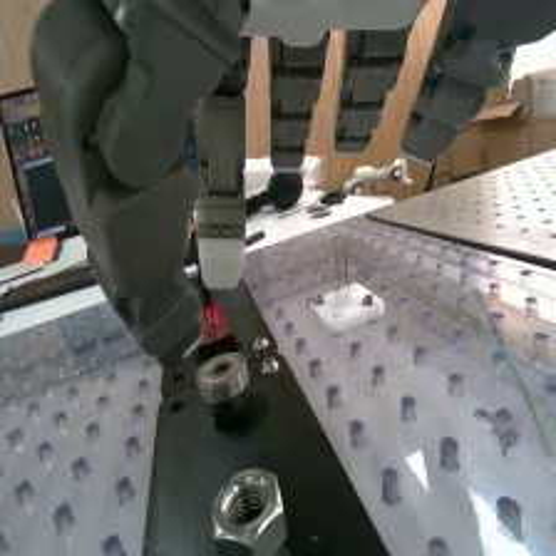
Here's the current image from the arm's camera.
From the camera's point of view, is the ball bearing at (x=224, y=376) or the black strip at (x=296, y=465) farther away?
The ball bearing.
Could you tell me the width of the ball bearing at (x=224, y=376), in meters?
0.023 m.
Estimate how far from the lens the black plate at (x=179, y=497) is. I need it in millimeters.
122 mm.
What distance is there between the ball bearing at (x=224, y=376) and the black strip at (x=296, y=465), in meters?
0.046 m.
